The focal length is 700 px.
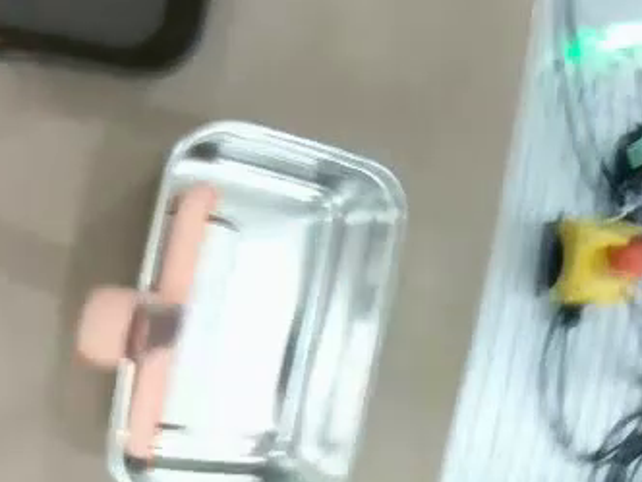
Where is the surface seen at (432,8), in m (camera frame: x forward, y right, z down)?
(0.442, 0.071, -0.153)

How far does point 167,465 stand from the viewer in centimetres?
36.6

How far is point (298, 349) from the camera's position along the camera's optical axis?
16.05 inches

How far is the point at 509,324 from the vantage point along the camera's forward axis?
683 mm

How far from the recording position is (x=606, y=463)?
757 millimetres

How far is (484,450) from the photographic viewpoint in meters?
0.675

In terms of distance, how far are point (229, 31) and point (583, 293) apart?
1.449 feet

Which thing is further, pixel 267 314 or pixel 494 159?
pixel 494 159

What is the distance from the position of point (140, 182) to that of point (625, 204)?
558 millimetres

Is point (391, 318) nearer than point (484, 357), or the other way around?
point (391, 318)

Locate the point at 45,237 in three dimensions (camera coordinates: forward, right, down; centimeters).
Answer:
(34.3, -14.1, -0.4)

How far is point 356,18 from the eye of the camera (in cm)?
41.8

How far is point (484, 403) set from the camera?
67.2 centimetres

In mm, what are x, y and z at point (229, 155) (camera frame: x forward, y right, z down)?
(367, -48, -45)

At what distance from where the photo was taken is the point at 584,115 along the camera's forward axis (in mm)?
713

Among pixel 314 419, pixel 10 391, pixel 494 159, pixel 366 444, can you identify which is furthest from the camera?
pixel 494 159

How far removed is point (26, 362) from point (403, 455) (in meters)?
0.248

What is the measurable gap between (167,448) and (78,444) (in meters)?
0.050

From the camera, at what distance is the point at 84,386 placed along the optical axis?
35.3 centimetres

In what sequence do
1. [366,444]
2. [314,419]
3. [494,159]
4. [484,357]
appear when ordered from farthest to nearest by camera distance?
1. [484,357]
2. [494,159]
3. [366,444]
4. [314,419]

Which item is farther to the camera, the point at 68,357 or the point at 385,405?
the point at 385,405

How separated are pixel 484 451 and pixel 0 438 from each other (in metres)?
0.492

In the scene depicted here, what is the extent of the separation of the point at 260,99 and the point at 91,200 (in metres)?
0.109
